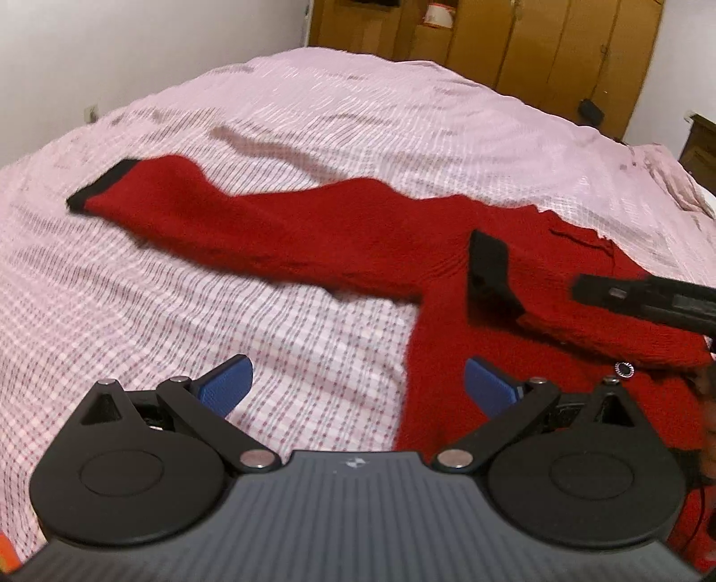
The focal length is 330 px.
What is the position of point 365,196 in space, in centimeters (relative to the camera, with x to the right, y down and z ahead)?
(0.8, -8.7, 33.3)

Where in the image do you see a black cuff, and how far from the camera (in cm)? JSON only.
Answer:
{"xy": [96, 186], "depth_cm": 30.6}

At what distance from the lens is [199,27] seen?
1.568 m

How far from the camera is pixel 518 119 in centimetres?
85.9

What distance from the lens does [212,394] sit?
0.101 m

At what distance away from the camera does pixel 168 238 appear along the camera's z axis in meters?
0.268

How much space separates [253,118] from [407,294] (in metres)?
0.387

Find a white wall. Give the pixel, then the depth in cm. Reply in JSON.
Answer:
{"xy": [112, 53], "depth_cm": 109.7}

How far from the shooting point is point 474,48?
202.0 cm

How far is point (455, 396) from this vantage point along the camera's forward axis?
0.684 feet

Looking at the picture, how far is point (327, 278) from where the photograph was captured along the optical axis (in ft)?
0.854

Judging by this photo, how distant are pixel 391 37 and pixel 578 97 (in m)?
1.800

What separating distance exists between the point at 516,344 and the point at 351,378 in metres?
0.143

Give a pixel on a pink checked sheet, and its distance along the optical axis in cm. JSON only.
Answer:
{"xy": [178, 313], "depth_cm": 22.8}

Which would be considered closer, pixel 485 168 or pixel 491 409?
pixel 491 409

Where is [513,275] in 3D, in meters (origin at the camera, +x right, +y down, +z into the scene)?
(0.147, -0.007, 0.296)

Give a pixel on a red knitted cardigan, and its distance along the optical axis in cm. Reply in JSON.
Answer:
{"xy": [447, 323], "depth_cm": 25.4}

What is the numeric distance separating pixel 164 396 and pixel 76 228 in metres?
0.321

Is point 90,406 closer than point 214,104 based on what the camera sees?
Yes

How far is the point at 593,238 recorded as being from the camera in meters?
0.404

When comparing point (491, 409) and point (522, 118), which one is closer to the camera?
point (491, 409)
